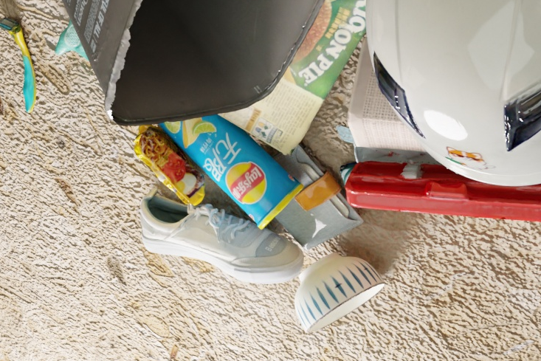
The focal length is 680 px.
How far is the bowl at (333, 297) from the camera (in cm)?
85.0
